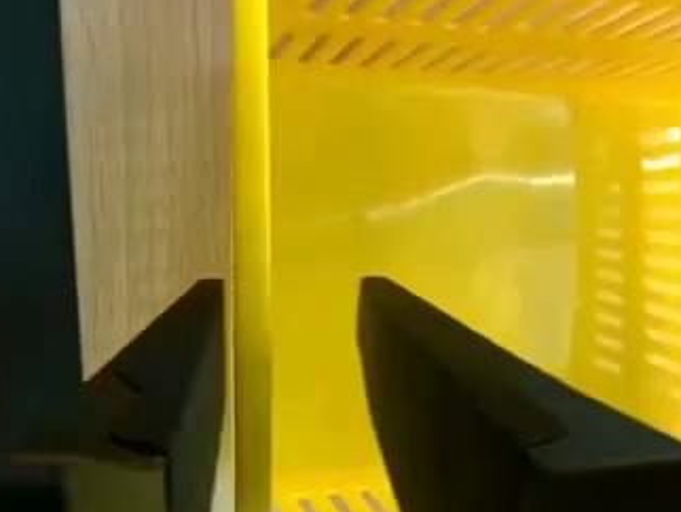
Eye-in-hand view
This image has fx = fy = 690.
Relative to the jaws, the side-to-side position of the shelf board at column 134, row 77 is thirty-four millimetres left.
